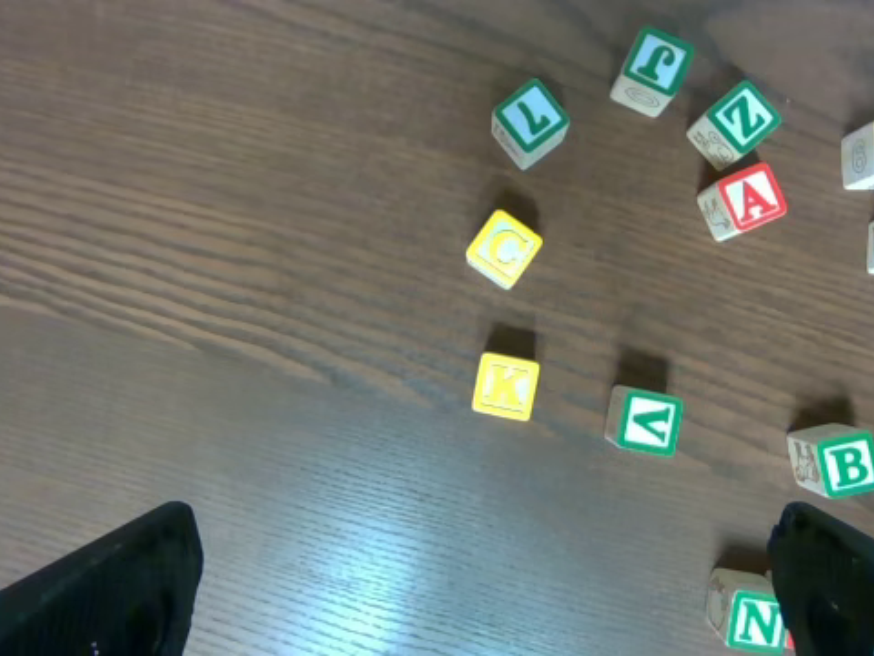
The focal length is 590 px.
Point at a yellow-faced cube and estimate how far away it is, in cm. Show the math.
Location: (505, 246)
Opposite edges: (486, 274), (521, 223)
Apparent span = sqrt((521 - 486)^2 + (274 - 223)^2) = 62 px
Physical span: about 3.2 cm
Depth = focal length * physical span / apparent span = 590 * 3.2 / 62 = 30.5 cm
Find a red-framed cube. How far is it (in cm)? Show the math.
Location: (740, 201)
Opposite edges: (731, 176), (753, 228)
Apparent span = sqrt((753 - 731)^2 + (228 - 176)^2) = 56 px
Physical span: about 2.9 cm
Depth = focal length * physical span / apparent span = 590 * 2.9 / 56 = 30.6 cm
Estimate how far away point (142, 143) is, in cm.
33.6
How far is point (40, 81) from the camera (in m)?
0.337
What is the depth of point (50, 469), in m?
0.331
